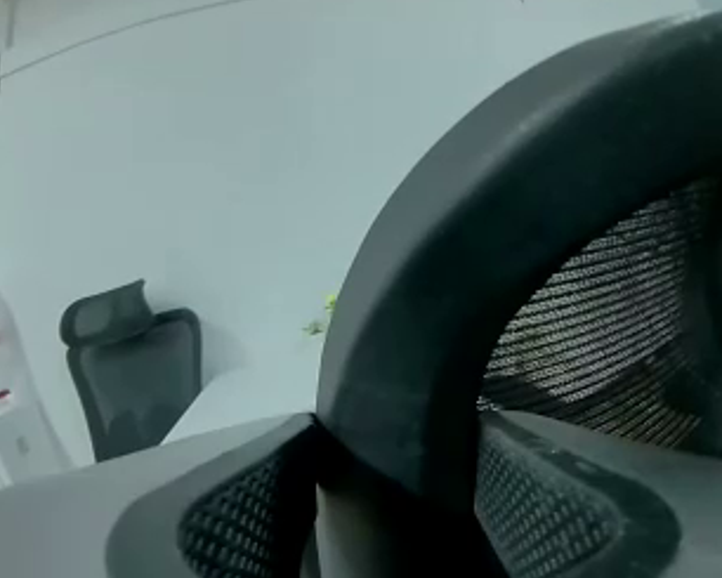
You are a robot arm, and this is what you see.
Input: Which lies at the greater depth: pixel (364, 128) or pixel (121, 324)?
Output: pixel (364, 128)
Input: Pixel (430, 468) and pixel (218, 76): which of them is farther from the lens?
Output: pixel (218, 76)
Input: farther from camera: pixel (175, 289) or pixel (407, 303)?
Output: pixel (175, 289)
